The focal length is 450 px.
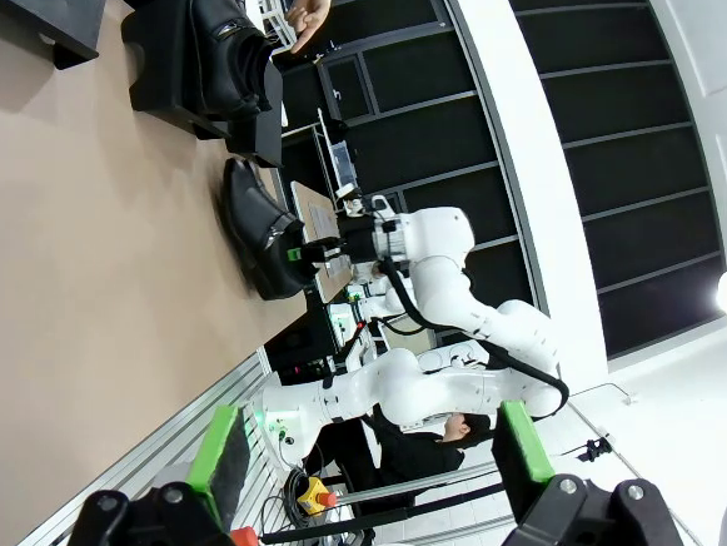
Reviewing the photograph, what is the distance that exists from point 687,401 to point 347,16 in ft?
19.220

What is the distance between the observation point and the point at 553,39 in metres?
4.647

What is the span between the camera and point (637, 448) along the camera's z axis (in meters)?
3.316

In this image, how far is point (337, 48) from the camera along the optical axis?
5108 mm

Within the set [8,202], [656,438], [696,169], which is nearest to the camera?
[8,202]

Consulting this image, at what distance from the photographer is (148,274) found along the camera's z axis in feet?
1.663

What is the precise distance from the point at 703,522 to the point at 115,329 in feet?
11.465

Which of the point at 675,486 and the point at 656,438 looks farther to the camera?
the point at 656,438

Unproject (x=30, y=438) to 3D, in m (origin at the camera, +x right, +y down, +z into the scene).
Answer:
(-0.251, 0.122, 0.257)

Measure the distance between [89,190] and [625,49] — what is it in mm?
6227

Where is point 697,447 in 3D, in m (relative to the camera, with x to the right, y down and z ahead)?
(2.846, 1.470, 2.897)

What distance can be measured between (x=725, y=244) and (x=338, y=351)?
578.2 centimetres

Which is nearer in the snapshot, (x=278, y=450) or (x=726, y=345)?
(x=278, y=450)

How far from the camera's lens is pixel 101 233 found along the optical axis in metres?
0.429

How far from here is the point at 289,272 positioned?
2.681 feet

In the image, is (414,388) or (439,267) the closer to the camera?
(439,267)

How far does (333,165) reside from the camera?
515.0cm

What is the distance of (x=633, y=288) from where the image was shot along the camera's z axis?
16.089 ft

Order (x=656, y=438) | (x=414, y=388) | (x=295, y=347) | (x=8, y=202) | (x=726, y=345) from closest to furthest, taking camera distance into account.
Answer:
1. (x=8, y=202)
2. (x=414, y=388)
3. (x=295, y=347)
4. (x=656, y=438)
5. (x=726, y=345)

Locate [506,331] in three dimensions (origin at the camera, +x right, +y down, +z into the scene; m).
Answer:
(0.266, 0.108, 0.812)

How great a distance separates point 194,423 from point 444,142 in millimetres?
4879

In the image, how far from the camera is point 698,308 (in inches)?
193.50

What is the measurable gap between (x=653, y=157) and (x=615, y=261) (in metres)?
1.466
